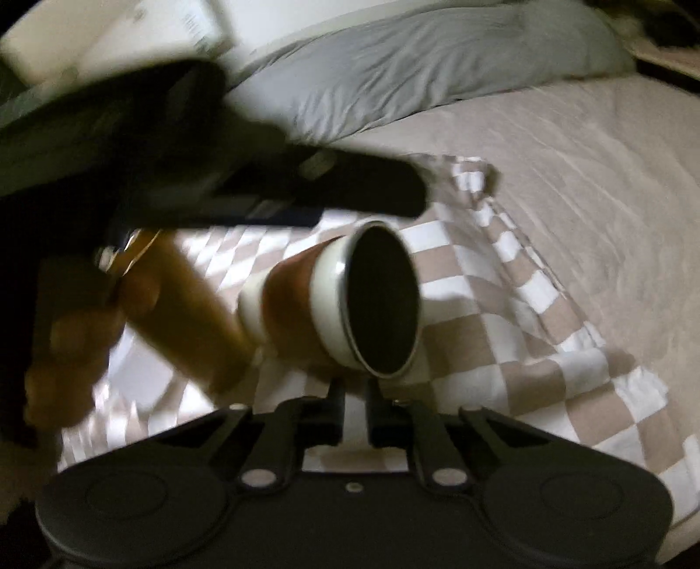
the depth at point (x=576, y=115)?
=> Around 515 millimeters.
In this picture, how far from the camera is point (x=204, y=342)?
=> The depth is 209 millimeters.
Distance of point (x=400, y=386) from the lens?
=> 185 millimeters, roughly.
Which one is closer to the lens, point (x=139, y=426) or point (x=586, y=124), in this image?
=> Pretty sure it's point (x=139, y=426).
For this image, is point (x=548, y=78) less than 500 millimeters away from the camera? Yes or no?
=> No.
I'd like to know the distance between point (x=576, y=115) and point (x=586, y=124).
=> Approximately 71 millimeters.
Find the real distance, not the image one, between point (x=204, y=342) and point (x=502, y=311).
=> Looks like 207 millimeters.
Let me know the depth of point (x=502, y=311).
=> That's 207 millimeters.
